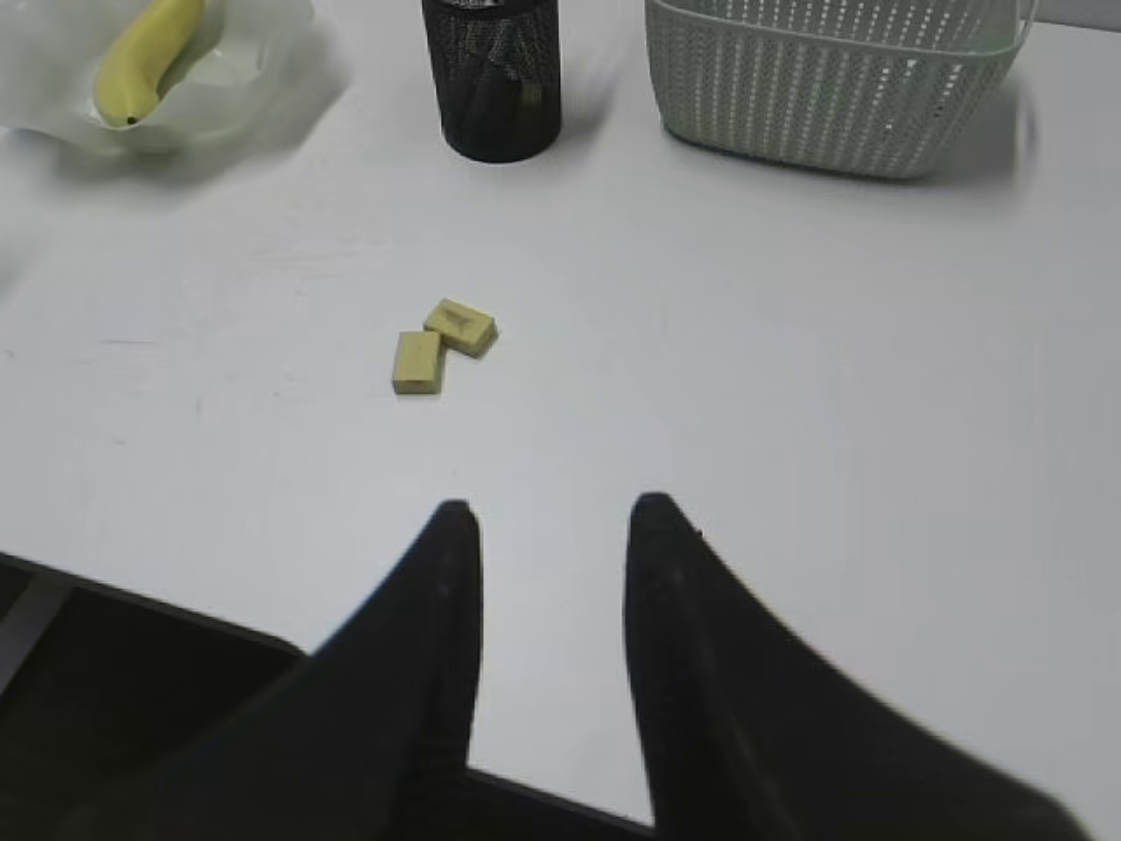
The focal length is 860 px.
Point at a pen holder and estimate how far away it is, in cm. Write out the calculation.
Position in the image: (496, 48)
Opposite edges: (436, 82), (560, 78)
Apparent size = sqrt((560 - 436)^2 + (82 - 78)^2) = 124 px
Actual size ≈ 7.0 cm
Depth = focal length * actual size / apparent size = 860 * 7.0 / 124 = 48.5 cm
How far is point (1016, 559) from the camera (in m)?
0.339
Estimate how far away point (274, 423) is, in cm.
39.5
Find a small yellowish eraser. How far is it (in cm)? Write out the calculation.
Position in the image: (468, 332)
Opposite edges: (431, 312), (491, 342)
Apparent size = sqrt((491 - 431)^2 + (342 - 312)^2) = 67 px
Actual size ≈ 3.3 cm
Depth = focal length * actual size / apparent size = 860 * 3.3 / 67 = 42.4 cm
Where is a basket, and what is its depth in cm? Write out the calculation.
Position in the image: (846, 86)
Opposite edges: (655, 89), (992, 89)
Apparent size = 992 - 655 = 337 px
Actual size ≈ 17.1 cm
Depth = focal length * actual size / apparent size = 860 * 17.1 / 337 = 43.6 cm
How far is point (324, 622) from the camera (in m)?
0.336
